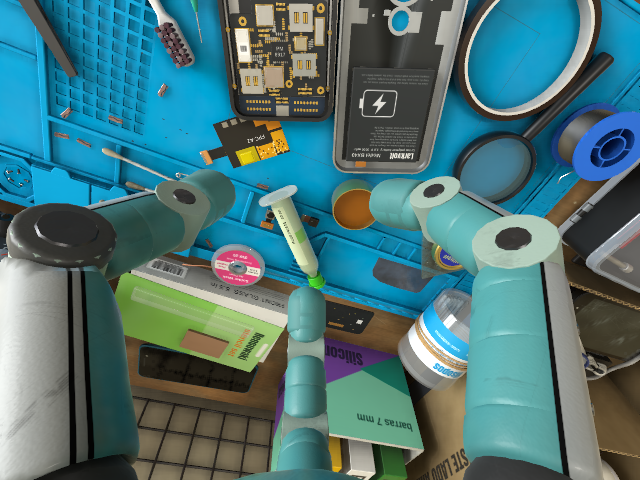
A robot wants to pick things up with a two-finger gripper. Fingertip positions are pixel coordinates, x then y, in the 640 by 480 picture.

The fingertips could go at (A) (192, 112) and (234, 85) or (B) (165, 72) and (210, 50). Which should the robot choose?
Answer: B

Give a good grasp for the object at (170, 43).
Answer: [[157, 56], [198, 31]]

